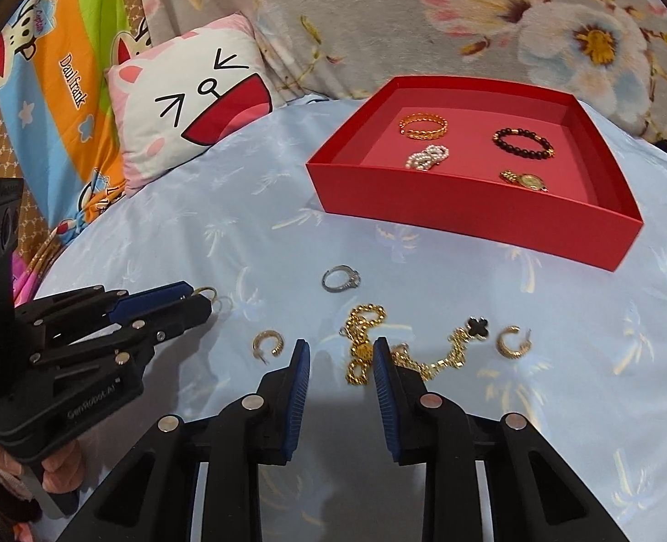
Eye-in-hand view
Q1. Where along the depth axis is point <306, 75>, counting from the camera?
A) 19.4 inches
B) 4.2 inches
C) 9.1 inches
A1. A

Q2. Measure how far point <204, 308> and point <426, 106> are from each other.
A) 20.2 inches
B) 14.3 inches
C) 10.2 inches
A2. B

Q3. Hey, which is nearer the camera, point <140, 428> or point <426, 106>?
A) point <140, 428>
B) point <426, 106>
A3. A

